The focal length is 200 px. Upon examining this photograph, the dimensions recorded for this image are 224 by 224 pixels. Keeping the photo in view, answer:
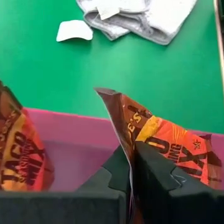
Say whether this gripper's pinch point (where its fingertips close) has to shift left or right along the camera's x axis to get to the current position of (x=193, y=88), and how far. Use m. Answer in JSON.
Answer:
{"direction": "right", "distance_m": 0.098}

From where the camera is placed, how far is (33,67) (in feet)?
0.838

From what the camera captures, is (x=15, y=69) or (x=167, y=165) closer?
(x=167, y=165)

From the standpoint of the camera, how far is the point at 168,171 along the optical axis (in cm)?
7.0

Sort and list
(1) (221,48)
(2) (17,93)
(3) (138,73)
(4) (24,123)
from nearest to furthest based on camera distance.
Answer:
(4) (24,123)
(2) (17,93)
(3) (138,73)
(1) (221,48)

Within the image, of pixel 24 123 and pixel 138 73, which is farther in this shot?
pixel 138 73

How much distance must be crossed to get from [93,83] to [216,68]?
0.177m

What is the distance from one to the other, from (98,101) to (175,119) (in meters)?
0.098

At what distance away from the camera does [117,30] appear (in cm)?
27.8

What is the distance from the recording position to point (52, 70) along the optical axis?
25.7cm

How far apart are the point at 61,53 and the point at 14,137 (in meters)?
0.166

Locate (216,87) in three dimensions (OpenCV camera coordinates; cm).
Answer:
(14.3, -3.4, 27.3)

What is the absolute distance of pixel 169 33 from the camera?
279 millimetres

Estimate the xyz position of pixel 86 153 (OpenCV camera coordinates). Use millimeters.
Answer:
(-28, 45, 220)

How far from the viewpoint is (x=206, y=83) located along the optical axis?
0.274 metres

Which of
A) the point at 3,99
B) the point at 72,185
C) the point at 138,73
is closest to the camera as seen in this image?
the point at 3,99

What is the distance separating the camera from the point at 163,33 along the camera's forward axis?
285mm

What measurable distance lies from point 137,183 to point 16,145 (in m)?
0.088

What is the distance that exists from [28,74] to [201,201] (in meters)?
0.252

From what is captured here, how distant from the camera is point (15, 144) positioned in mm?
132

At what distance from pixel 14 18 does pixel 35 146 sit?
21.1cm

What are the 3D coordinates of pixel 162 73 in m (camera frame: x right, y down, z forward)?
(0.069, -0.052, 0.272)

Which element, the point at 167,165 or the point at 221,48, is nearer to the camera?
the point at 167,165

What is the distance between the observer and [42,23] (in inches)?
11.11

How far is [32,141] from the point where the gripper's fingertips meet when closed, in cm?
8.6

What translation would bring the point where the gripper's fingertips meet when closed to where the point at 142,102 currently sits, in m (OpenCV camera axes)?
(0.026, -0.032, 0.144)

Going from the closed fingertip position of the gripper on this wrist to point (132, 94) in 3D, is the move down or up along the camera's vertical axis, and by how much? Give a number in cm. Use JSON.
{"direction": "up", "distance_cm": 4.2}
